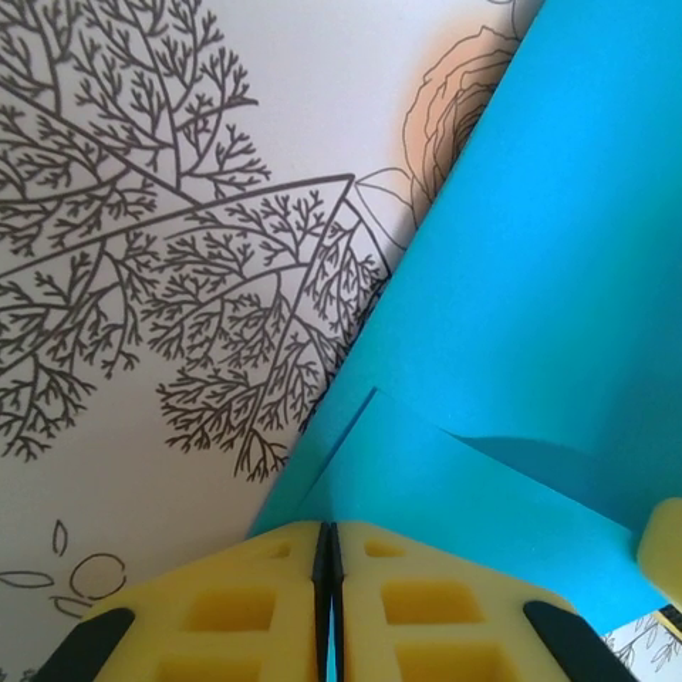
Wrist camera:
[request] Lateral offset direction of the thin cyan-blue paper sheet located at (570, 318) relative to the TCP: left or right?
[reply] right
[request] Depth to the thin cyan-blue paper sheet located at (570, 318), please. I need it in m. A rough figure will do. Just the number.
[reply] 0.11
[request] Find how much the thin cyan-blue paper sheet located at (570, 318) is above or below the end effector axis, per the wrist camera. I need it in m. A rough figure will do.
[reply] 0.03 up
